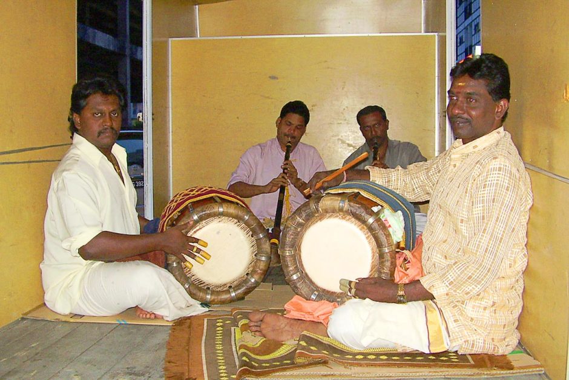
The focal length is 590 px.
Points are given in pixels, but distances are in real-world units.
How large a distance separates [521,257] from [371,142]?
2595 millimetres

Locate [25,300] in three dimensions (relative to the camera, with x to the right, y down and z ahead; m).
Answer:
(-1.50, 0.64, 3.38)

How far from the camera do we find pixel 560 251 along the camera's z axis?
2.45 m

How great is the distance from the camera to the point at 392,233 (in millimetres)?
3014

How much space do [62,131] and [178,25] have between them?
9.39 ft

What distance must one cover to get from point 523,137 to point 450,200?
24.8 inches

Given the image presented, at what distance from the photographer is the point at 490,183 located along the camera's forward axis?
243 cm

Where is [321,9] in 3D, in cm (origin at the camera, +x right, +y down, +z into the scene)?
(42, -202, 657)

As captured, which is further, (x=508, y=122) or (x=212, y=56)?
(x=212, y=56)

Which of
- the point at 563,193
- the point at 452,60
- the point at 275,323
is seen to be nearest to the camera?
the point at 563,193

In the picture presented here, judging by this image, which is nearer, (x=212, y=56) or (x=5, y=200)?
(x=5, y=200)

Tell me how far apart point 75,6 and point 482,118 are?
277cm

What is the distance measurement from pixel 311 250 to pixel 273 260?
2.03 feet

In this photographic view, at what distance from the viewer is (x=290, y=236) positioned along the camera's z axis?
3.11m

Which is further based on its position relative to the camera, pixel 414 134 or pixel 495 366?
pixel 414 134

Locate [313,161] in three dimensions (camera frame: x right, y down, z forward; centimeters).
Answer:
(26, -25, 517)

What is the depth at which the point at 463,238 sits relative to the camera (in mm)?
2525

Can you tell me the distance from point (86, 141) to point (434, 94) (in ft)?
12.3

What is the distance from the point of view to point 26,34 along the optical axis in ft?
10.9

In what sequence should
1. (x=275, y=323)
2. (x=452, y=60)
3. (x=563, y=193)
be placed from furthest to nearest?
(x=452, y=60), (x=275, y=323), (x=563, y=193)

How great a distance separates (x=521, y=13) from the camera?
2938 millimetres

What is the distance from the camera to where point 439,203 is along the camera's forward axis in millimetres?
2754

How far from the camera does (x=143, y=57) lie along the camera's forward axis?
215 inches
